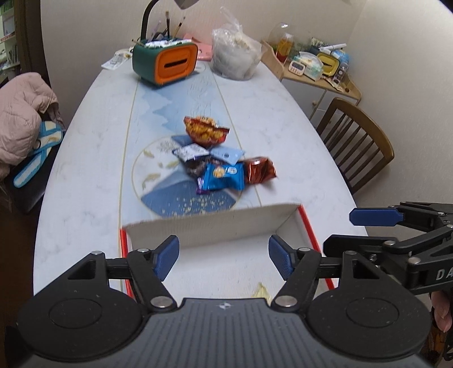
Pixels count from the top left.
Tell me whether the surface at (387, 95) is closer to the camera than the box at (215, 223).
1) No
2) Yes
1
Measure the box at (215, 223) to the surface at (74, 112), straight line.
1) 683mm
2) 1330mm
2
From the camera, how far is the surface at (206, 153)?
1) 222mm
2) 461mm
2
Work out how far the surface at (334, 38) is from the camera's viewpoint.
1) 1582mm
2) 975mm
2
